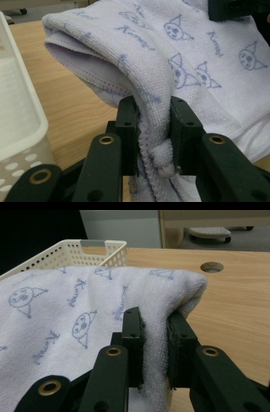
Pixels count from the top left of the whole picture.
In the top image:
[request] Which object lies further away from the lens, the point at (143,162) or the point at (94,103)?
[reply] The point at (94,103).
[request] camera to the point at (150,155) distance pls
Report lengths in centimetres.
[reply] 9.3 centimetres.
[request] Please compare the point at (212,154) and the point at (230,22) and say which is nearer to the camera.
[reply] The point at (212,154).
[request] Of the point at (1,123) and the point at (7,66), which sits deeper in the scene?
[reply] The point at (7,66).
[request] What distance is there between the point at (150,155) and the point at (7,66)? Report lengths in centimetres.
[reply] 34.5 centimetres.
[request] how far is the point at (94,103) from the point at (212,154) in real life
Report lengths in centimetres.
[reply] 23.8 centimetres.
